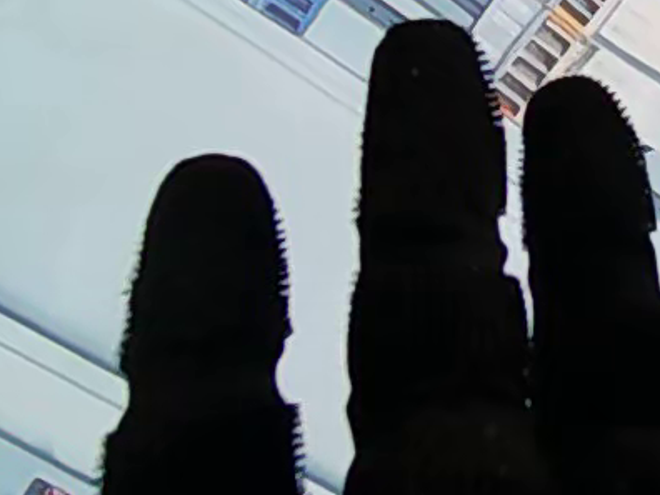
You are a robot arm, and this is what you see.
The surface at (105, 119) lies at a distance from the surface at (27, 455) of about 146 mm.
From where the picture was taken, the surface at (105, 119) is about 463 mm away.
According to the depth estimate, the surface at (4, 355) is 450 mm from the camera.
